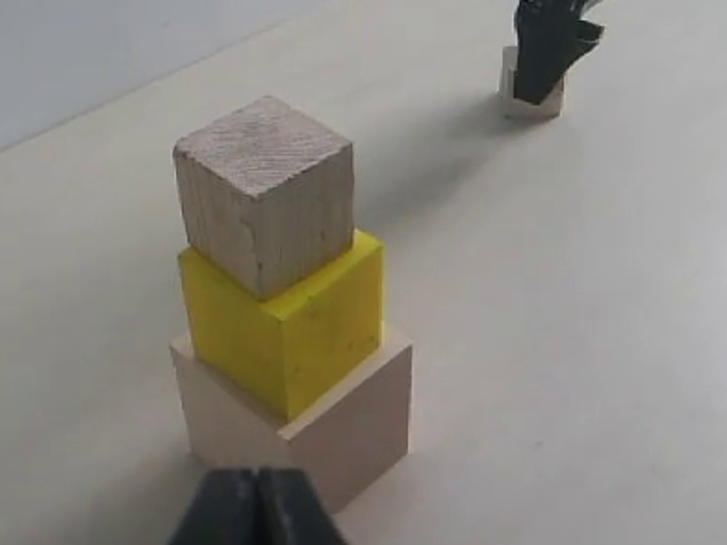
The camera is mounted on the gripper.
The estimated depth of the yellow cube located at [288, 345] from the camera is 35 centimeters.
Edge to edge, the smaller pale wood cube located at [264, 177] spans 7 centimeters.
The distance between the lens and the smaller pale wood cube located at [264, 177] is 32 centimeters.
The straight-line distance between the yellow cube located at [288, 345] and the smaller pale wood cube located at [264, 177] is 7 centimeters.
